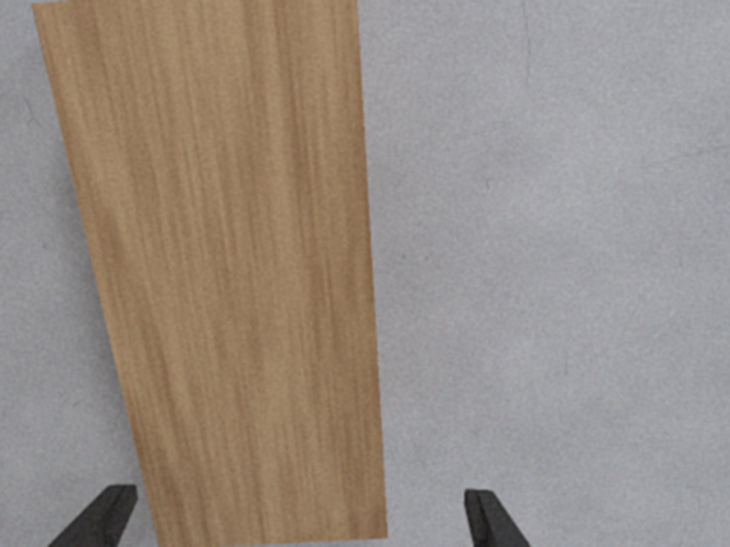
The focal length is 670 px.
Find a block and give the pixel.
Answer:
(230, 256)

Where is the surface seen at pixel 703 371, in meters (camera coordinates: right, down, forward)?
(0.096, 0.028, 0.194)

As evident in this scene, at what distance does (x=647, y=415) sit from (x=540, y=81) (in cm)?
10.4

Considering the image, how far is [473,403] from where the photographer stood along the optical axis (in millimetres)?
197

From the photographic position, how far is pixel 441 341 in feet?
0.617

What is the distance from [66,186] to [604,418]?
0.163 metres

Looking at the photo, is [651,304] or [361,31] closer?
[361,31]

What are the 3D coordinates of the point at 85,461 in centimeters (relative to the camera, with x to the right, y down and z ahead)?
(-8.5, 5.7, 20.2)

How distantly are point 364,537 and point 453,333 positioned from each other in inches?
2.34

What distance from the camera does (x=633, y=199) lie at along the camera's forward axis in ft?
0.569

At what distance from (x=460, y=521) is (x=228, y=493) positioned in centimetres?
9.2

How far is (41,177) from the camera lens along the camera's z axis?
16.7cm

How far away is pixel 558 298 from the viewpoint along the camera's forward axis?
0.184m

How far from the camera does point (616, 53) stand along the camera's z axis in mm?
159

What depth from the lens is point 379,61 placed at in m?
0.158

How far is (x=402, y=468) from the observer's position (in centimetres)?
20.5
